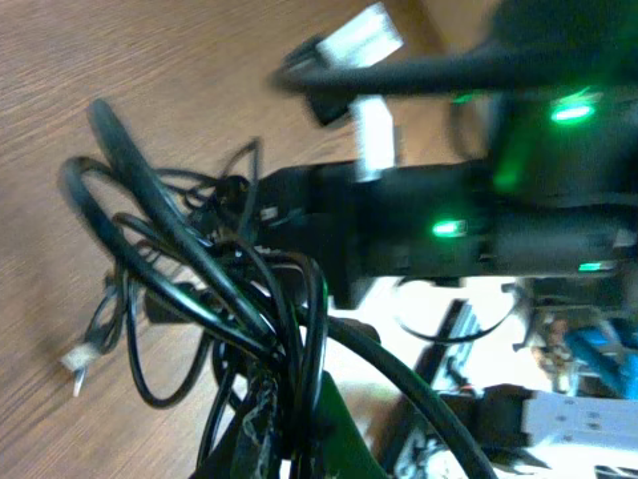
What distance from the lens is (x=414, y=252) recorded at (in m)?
0.202

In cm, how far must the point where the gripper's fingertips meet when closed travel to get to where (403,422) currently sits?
51.3

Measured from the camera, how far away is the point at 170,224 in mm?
93

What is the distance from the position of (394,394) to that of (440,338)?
0.417ft

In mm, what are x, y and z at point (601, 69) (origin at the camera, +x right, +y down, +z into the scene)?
(78, -47, 121)

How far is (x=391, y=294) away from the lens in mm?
594

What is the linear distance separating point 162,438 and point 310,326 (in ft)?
1.077

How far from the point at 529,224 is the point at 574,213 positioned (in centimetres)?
1.7

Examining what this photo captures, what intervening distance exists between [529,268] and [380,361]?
4.74 inches

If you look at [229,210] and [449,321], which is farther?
[449,321]

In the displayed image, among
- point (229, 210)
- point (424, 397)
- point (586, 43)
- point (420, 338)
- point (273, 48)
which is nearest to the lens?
point (424, 397)

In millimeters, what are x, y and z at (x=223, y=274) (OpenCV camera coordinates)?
(-22, 8, 97)

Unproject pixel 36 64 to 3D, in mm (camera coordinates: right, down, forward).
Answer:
(-229, -142, 338)

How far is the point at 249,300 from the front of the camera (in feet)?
0.330

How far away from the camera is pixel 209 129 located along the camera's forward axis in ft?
1.442

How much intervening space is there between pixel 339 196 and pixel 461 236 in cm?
5.7

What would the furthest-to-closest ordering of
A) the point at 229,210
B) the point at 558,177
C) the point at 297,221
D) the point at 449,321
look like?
the point at 449,321 → the point at 229,210 → the point at 297,221 → the point at 558,177

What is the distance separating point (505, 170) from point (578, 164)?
0.024 metres

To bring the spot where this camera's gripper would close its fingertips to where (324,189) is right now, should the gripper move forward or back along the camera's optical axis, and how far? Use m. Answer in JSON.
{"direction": "forward", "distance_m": 0.096}

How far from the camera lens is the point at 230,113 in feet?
1.513

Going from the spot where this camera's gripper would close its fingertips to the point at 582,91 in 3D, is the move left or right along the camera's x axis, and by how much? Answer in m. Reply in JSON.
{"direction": "right", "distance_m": 0.081}

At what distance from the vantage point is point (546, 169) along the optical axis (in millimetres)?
155

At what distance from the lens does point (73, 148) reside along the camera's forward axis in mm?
347

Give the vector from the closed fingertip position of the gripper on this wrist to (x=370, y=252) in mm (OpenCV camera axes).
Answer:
(29, -28, 112)

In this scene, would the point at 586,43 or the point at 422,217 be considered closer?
the point at 586,43

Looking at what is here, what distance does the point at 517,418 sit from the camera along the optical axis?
0.460 m

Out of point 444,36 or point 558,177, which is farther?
point 444,36
